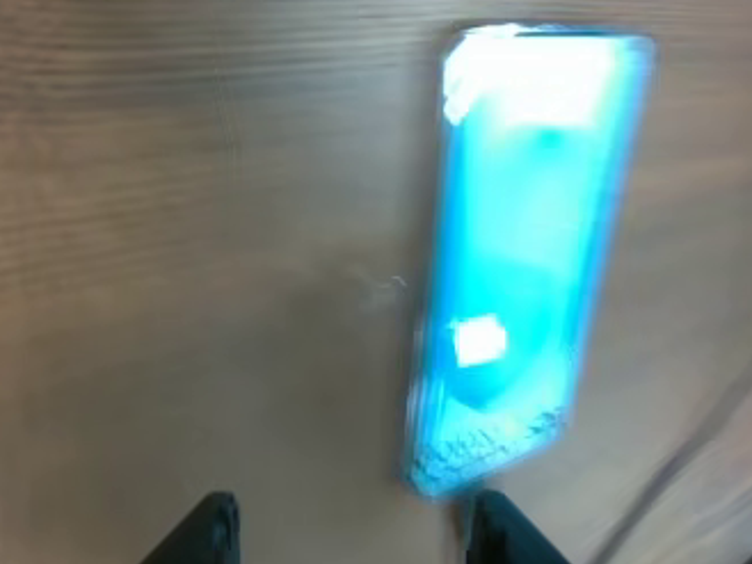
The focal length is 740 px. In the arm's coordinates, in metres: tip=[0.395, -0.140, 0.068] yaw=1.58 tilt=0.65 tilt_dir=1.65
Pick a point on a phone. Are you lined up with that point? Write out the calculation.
Phone: at (545, 83)
Spot straight below the gripper: (123, 306)
Gap right in the picture ≈ 0.116 m
Gap up in the picture ≈ 0.035 m
Picture right, in the arm's axes = (cos(yaw), sin(yaw)) = (cos(1.58), sin(1.58)) = (-0.009, 1.000)
Picture up, in the arm's axes = (-sin(yaw), cos(yaw)) = (-1.000, -0.009)
Move = gap right * picture right + gap up * picture up = 0.116 * (-0.009, 1.000) + 0.035 * (-1.000, -0.009) = (-0.036, 0.116) m
New position = tip + move = (0.395, -0.140) + (-0.036, 0.116) = (0.359, -0.024) m
Length of the move = sqrt((-0.036)^2 + 0.116^2) = 0.121 m
Lined up (within 0.02 m)? 0.121 >= 0.02, so no
